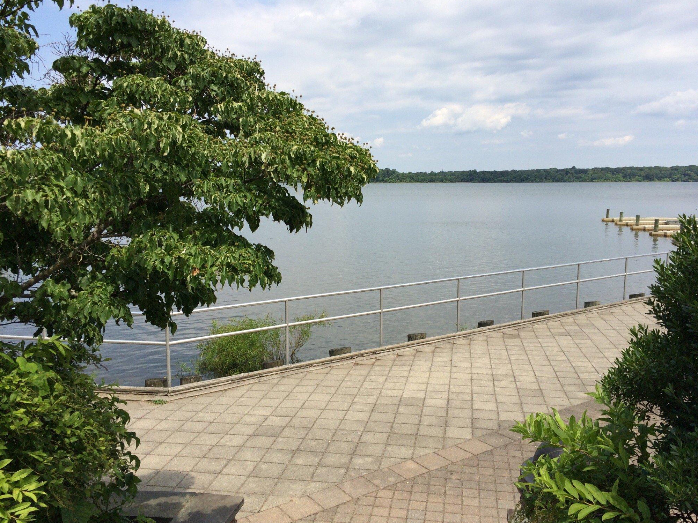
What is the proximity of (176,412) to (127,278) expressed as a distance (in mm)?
4172

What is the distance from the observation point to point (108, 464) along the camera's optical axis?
314 cm

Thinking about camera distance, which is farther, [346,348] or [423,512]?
[346,348]

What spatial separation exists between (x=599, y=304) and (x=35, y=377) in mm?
13347

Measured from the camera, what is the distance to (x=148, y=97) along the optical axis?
3.72 meters

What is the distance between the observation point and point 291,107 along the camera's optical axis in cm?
440

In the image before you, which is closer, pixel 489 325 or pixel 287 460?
pixel 287 460

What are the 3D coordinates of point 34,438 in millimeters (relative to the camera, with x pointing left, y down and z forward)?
(1467, 823, 2729)

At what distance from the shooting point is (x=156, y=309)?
392 cm

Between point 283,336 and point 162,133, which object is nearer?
point 162,133

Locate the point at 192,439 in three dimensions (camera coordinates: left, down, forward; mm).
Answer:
(1734, 1969, 6490)

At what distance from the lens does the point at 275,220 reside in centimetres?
430

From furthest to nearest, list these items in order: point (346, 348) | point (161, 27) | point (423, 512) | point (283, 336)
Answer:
point (283, 336) → point (346, 348) → point (423, 512) → point (161, 27)

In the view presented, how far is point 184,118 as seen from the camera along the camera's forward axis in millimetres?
3519

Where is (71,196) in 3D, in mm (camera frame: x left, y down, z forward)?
(1390, -325, 2926)

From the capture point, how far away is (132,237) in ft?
11.7

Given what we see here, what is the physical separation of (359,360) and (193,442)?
355 cm

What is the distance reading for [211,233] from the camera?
3.59 metres

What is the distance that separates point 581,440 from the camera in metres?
3.24

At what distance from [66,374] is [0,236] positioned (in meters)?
0.85

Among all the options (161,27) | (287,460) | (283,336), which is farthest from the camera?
(283,336)

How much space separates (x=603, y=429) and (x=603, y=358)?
268 inches

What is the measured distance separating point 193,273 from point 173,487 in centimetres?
308
